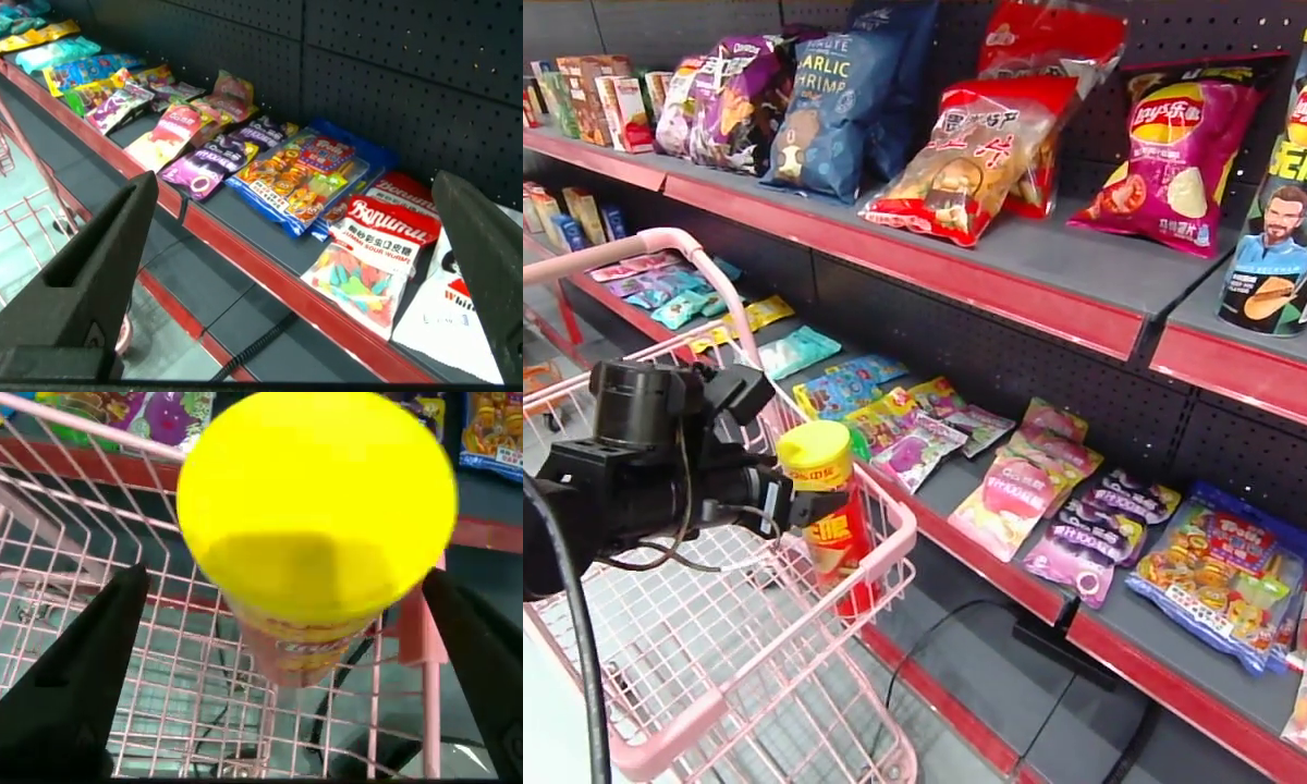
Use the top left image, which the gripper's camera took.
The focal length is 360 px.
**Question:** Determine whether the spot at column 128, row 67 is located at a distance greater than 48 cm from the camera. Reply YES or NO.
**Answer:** YES

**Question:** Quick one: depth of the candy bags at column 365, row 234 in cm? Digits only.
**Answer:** 48.7

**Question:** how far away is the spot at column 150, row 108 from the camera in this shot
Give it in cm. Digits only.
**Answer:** 81.0

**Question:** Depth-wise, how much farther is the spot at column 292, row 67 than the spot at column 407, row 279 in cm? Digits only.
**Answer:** 23.3

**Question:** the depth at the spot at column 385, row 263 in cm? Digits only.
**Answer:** 45.1

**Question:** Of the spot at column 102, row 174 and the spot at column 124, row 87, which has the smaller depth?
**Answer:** spot at column 124, row 87

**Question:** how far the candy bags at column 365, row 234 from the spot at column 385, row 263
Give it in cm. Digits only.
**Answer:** 5.1

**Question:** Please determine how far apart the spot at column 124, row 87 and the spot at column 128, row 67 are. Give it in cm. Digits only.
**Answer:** 18.0

